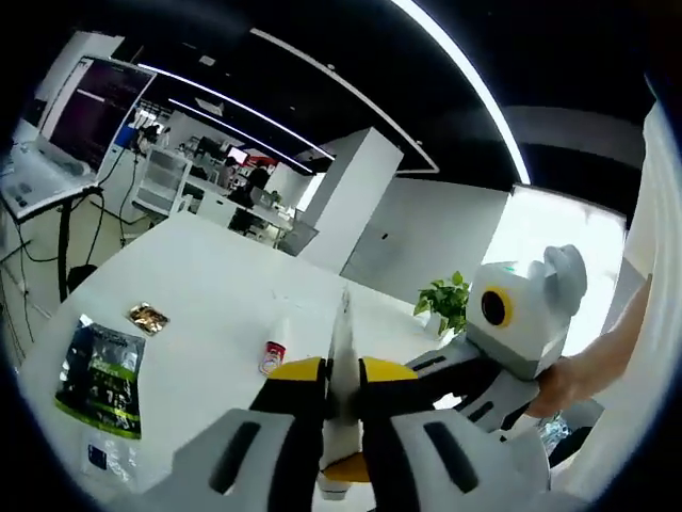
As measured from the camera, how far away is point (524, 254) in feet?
6.444

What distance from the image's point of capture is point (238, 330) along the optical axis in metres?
0.385

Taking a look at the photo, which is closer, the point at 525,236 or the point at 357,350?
the point at 357,350

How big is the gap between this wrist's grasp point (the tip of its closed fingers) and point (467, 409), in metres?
0.087

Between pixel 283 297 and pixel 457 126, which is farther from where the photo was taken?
pixel 457 126

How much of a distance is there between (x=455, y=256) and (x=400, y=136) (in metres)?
1.965

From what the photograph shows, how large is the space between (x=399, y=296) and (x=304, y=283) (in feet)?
8.008

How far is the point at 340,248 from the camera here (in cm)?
324.9

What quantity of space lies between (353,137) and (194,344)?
11.892ft

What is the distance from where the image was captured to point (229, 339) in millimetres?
343

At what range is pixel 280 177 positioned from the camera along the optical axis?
16.030ft

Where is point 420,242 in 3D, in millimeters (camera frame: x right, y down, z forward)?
(1115, -199, 3185)

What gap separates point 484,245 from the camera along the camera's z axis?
241.1cm

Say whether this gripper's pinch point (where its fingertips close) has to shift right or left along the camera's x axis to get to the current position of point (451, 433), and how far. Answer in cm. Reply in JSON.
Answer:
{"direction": "right", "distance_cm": 3.4}

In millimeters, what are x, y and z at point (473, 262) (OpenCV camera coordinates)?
(1592, 83, 2454)

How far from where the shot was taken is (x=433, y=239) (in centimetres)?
304.4

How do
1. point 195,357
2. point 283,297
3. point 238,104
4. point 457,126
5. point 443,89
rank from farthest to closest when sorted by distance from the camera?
point 238,104 → point 457,126 → point 443,89 → point 283,297 → point 195,357

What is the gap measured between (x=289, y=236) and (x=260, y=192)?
1693mm

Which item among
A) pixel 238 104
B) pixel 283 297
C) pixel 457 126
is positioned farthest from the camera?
pixel 238 104

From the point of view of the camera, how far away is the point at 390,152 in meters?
3.111

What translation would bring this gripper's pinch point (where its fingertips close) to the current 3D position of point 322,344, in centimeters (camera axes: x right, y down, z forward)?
(-5.1, 16.1, 38.7)

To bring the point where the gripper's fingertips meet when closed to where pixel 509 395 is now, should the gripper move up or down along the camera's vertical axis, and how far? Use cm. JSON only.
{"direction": "down", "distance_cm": 3.0}

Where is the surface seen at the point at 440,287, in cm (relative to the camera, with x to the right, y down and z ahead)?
(52.8, 17.2, 115.2)

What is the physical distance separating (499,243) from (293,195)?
14.324ft

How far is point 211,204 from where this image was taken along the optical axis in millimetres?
2022

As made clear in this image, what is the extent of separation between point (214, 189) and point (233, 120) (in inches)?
120.79

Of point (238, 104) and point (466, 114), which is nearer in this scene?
point (466, 114)
